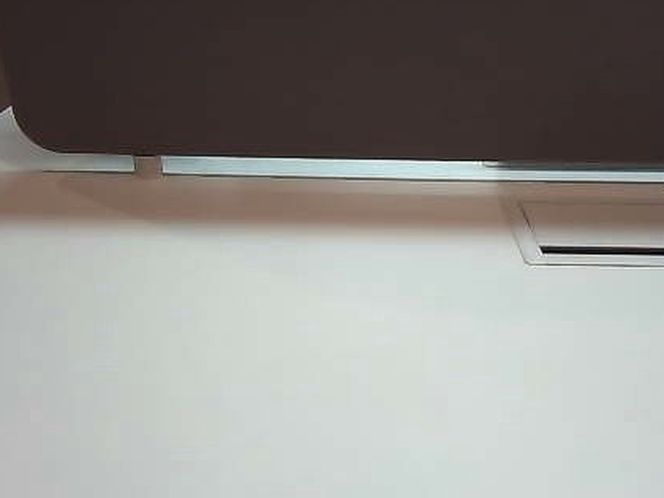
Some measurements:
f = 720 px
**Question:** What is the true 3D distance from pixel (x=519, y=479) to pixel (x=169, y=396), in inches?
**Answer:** about 6.9 inches

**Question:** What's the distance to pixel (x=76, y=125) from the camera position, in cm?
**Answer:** about 60.7 centimeters

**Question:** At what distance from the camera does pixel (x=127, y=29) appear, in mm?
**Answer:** about 561 millimeters

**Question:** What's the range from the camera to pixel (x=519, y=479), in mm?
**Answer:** about 306 millimeters

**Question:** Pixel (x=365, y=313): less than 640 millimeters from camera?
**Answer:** yes

